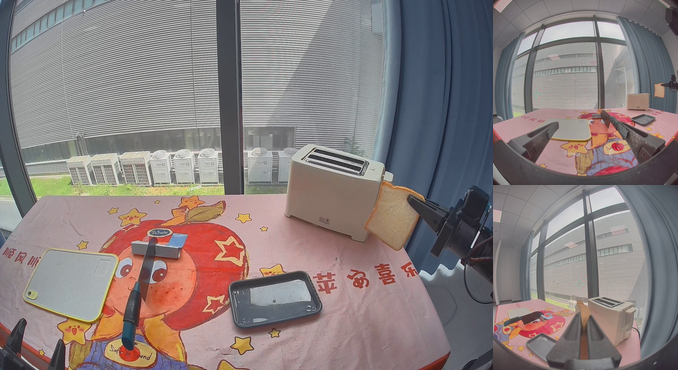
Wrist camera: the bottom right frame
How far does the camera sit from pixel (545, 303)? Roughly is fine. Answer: 70 centimeters.
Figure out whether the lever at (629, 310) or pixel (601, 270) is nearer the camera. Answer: The lever at (629, 310).
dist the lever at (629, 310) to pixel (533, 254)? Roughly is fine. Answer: 269 centimeters.
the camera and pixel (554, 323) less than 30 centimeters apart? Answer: No.
